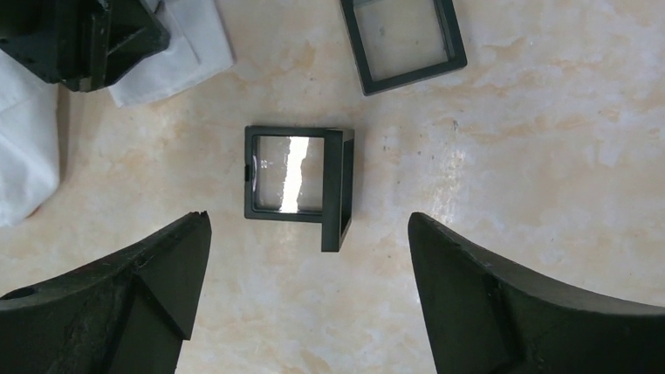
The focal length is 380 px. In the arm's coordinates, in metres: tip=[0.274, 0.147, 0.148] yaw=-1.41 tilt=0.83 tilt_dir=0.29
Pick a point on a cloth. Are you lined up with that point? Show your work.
Cloth: pixel (196, 57)
Where the gripper would land if lowered vertically: (324, 196)
Offset right in the picture ~ -0.102 m
Offset up in the picture ~ 0.095 m
Picture right, in the arm's axes = (cos(yaw), sin(yaw)) = (cos(-1.41), sin(-1.41)) = (0.160, -0.987)
Picture up, in the arm's axes = (-sin(yaw), cos(yaw)) = (0.987, 0.160)
Move = offset right * picture right + offset up * picture up = -0.102 * (0.160, -0.987) + 0.095 * (0.987, 0.160) = (0.077, 0.116) m
New position = tip + move = (0.274, 0.147) + (0.077, 0.116) = (0.351, 0.263) m
Distance to move = sqrt(0.077**2 + 0.116**2) = 0.139 m
Lined up (within 0.02 m)? 0.139 >= 0.02, so no
